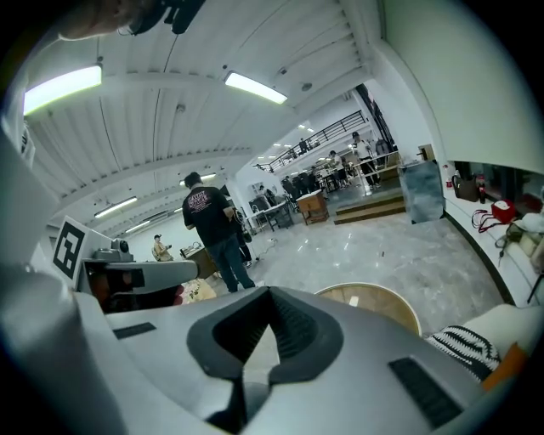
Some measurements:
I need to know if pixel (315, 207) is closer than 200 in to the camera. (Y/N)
Y
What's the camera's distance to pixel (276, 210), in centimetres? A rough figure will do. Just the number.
416
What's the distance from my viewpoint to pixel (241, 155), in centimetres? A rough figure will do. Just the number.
362
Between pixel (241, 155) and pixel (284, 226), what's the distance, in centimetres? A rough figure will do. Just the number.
263
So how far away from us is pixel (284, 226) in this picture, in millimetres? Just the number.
4197
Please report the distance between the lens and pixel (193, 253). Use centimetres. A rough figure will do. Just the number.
220
